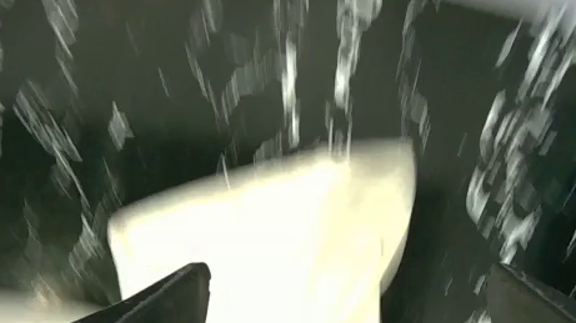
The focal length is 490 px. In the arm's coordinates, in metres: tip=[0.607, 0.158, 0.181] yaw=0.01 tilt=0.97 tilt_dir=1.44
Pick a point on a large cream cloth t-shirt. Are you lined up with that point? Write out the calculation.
Large cream cloth t-shirt: pixel (299, 236)
Where the gripper would land if lowered straight down: (300, 265)
Gap right in the picture ≈ -0.002 m
Gap up in the picture ≈ 0.017 m
Picture right, in the arm's axes = (cos(yaw), sin(yaw)) = (cos(0.01), sin(0.01)) = (1.000, 0.010)
Picture up, in the arm's axes = (-sin(yaw), cos(yaw)) = (-0.010, 1.000)
Move = gap right · picture right + gap up · picture up = -0.002 · (1.000, 0.010) + 0.017 · (-0.010, 1.000) = (-0.002, 0.017) m
Target = tip + move = (0.607, 0.158) + (-0.002, 0.017) = (0.605, 0.175) m
Length of the move = √((-0.002)² + 0.017²) = 0.017 m
Lined up (within 0.02 m)? 0.017 < 0.02, so yes
